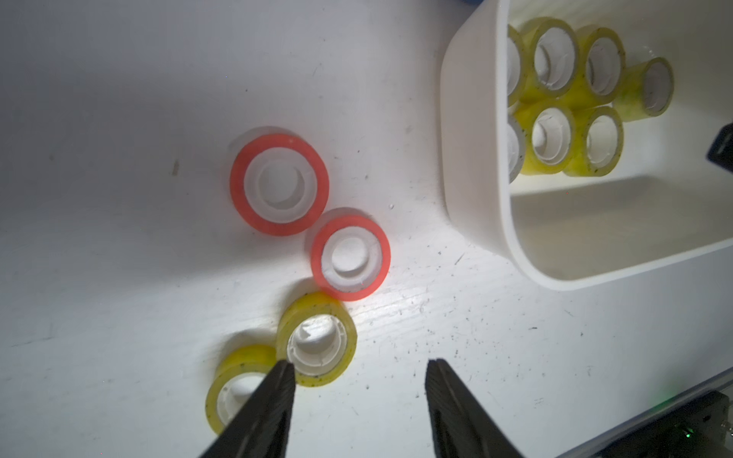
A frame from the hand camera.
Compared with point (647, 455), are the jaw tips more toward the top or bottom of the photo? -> Top.
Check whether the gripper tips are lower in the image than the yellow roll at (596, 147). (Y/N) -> Y.
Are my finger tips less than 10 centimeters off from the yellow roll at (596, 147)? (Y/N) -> N.
